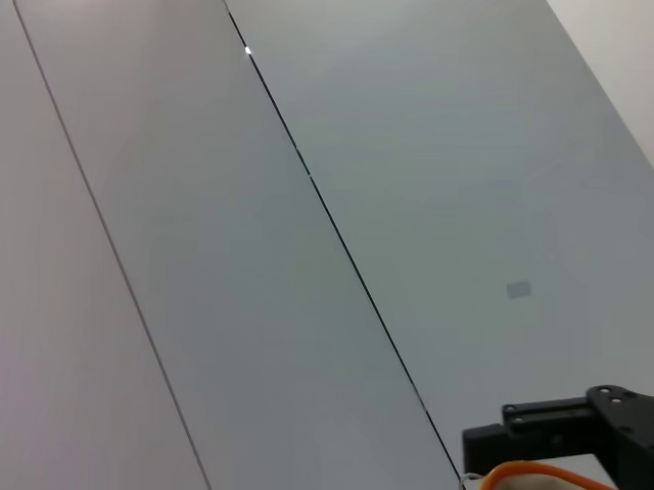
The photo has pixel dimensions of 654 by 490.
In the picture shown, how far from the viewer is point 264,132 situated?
29.95 inches

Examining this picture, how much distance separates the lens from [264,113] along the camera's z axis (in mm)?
770

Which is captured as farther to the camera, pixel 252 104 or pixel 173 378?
pixel 252 104

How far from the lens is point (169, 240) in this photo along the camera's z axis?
2.148ft

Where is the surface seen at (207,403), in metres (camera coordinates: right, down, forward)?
(-0.109, 0.152, 0.606)

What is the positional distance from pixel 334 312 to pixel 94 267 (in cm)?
27.0

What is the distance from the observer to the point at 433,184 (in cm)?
79.2

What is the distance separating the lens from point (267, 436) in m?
0.631

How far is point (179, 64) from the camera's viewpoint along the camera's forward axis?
73.9 centimetres

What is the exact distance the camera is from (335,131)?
799 millimetres

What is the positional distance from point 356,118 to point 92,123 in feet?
1.054

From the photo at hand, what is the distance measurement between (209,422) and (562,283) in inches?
17.66

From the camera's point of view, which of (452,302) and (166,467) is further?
(452,302)

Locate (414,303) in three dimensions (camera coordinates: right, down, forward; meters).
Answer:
(0.116, 0.069, 0.767)

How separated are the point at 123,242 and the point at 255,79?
284 mm

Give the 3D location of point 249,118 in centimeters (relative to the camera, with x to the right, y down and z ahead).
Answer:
(-8.6, -15.7, 75.8)

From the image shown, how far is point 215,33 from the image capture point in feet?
2.559

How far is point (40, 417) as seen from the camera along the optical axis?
0.522 m

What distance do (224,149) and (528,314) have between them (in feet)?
1.365

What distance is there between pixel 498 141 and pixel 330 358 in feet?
1.146

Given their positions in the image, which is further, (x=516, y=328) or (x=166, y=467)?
(x=516, y=328)
